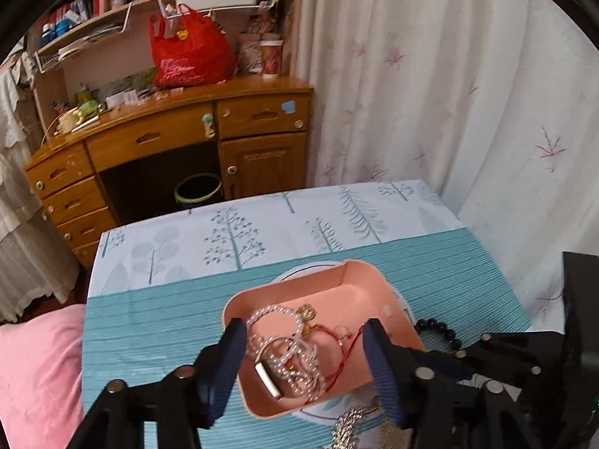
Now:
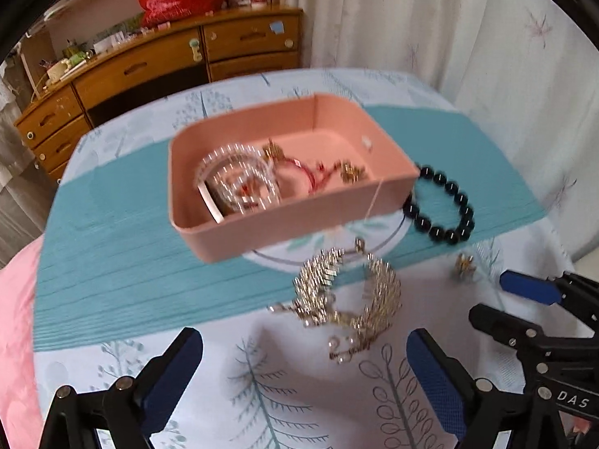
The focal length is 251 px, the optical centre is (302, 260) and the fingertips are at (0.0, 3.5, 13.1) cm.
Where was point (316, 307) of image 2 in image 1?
out of view
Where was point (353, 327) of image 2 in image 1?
out of view
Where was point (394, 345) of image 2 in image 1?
out of view
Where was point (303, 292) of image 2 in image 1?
[338, 440]
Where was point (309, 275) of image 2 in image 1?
[342, 428]
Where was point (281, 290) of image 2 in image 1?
[322, 438]
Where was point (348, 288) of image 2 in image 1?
[368, 432]
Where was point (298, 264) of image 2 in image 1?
[333, 419]
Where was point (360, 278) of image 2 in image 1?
[376, 424]
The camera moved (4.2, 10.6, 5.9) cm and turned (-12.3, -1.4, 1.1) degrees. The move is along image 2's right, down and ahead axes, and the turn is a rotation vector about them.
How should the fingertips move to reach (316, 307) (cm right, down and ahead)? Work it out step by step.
In image 1: out of view, so can't triangulate
Depth ≈ 16.1 cm
Right of the camera = (x − centre x) × depth / focal length = (316 − 302) × 16.1 / 251 = 0.9 cm
Down from the camera = (y − centre y) × depth / focal length = (307 − 260) × 16.1 / 251 = 3.0 cm
Offset = (right, down, depth) − fingertips = (0.9, 3.0, 16.1) − (0.0, 3.5, 13.1) = (0.9, -0.5, 3.0) cm
Would the fingertips close on that exact spot? no
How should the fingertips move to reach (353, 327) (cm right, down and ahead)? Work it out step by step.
In image 1: out of view, so can't triangulate
Depth ≈ 15.4 cm
Right of the camera = (x − centre x) × depth / focal length = (353 − 302) × 15.4 / 251 = 3.1 cm
Down from the camera = (y − centre y) × depth / focal length = (327 − 260) × 15.4 / 251 = 4.1 cm
Offset = (right, down, depth) − fingertips = (3.1, 4.1, 15.4) − (0.0, 3.5, 13.1) = (3.1, 0.6, 2.3) cm
Would the fingertips close on that exact spot? no
